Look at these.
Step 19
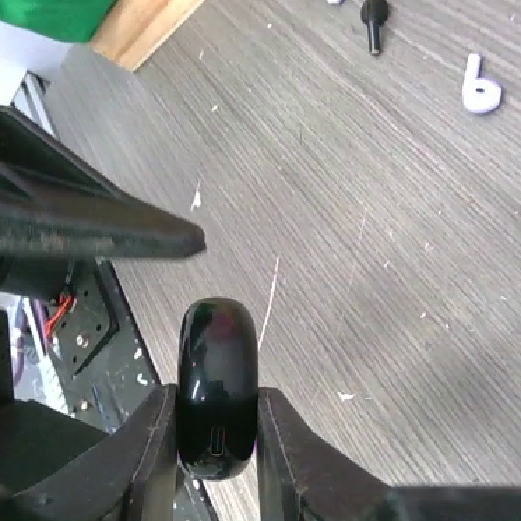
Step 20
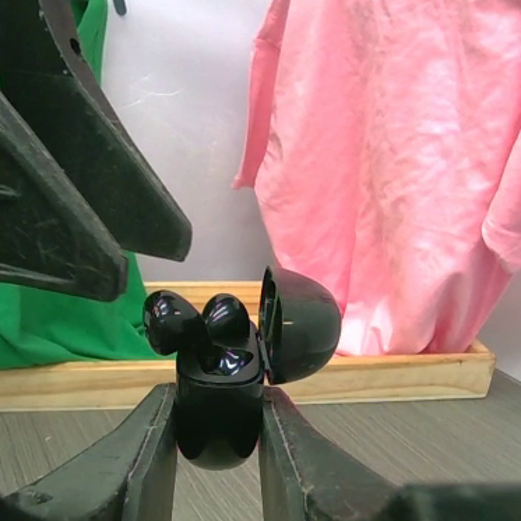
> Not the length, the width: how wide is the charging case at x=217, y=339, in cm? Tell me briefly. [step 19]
1.9 centimeters or so.
